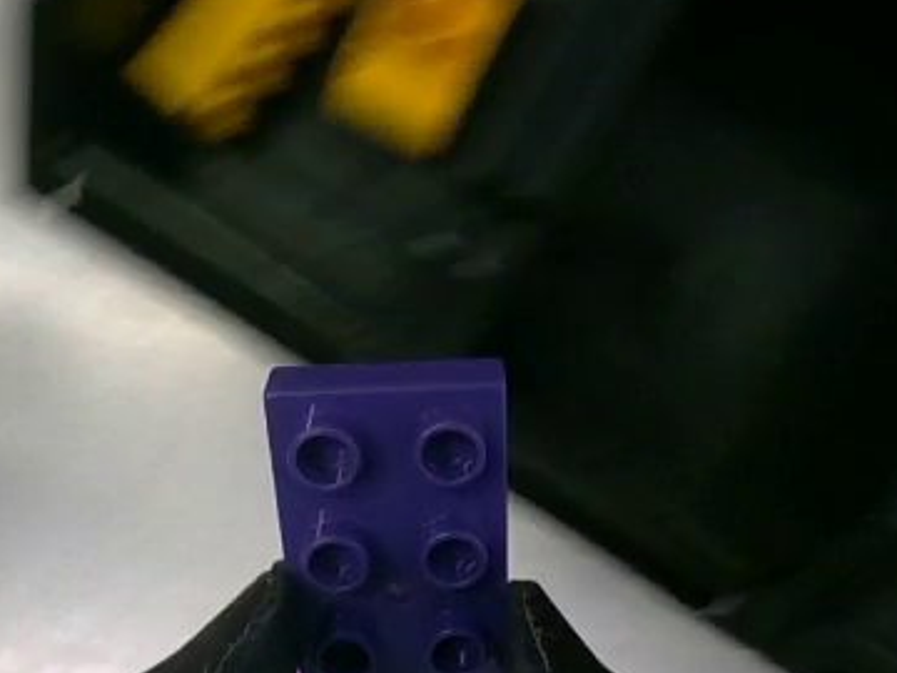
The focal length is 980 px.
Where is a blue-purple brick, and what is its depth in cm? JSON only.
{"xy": [392, 472], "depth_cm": 13.2}
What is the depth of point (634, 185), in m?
0.295
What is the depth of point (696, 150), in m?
0.295
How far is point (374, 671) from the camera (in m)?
0.143
